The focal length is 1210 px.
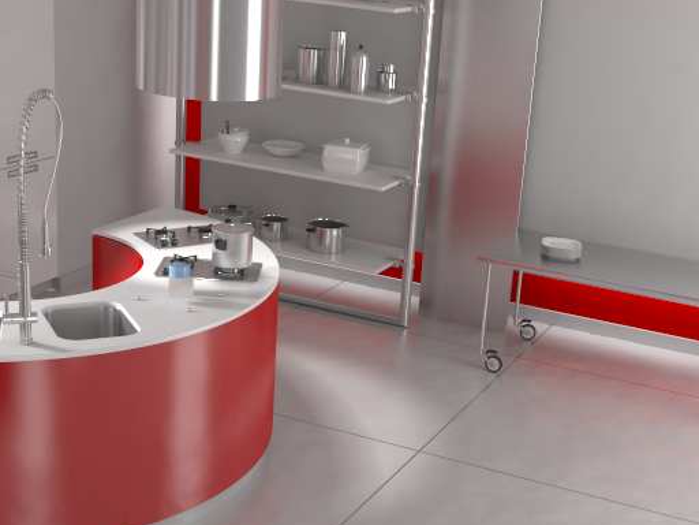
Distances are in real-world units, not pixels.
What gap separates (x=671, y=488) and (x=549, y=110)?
251 centimetres

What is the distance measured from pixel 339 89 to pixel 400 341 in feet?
5.04

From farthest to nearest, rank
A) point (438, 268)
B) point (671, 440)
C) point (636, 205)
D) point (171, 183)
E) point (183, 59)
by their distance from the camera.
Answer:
point (171, 183) > point (438, 268) > point (636, 205) > point (671, 440) > point (183, 59)

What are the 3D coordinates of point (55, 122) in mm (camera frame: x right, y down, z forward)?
(-1776, -844, 7496)

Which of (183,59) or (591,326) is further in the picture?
(591,326)

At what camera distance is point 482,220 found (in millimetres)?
7408

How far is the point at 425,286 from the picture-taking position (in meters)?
7.69

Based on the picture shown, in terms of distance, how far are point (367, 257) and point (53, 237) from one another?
1.96 metres

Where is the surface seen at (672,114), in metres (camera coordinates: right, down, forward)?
(1.83, -0.84, 6.81)

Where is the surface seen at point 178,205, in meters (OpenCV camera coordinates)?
(-1.12, -0.37, 8.06)

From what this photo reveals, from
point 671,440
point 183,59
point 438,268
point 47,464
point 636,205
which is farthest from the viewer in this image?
point 438,268

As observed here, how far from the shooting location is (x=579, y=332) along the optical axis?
25.0 feet

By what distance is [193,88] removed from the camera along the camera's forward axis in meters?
5.22

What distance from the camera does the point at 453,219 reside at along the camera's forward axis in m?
7.49

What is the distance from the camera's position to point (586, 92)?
23.0 ft

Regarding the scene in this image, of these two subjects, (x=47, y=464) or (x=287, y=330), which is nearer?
(x=47, y=464)

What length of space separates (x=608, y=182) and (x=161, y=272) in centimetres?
292

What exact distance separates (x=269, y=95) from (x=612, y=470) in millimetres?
2403

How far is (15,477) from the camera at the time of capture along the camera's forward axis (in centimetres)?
454

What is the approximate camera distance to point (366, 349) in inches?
281

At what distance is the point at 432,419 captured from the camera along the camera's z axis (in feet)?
20.4

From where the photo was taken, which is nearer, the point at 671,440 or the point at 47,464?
the point at 47,464

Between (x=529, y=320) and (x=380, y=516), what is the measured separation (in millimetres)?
2511
